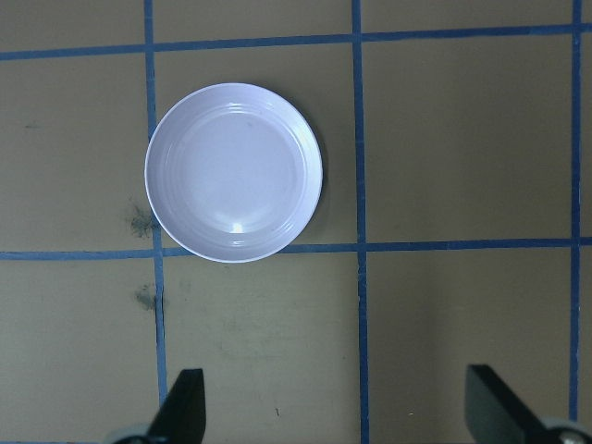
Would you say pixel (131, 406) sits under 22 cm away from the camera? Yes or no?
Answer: No
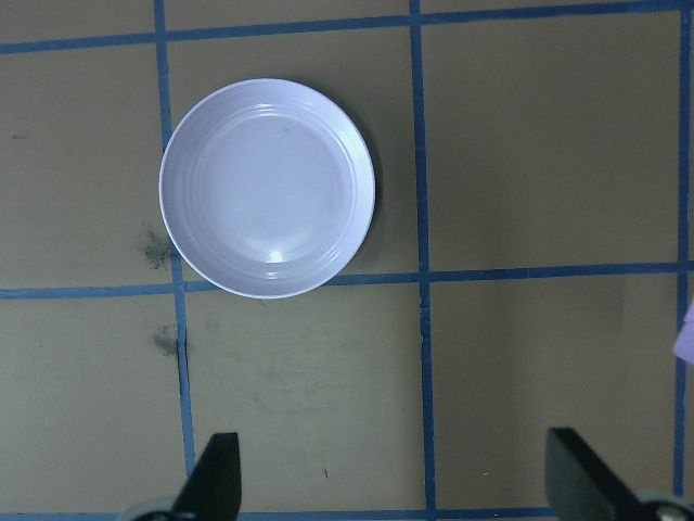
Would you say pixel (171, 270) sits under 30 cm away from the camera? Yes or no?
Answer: No
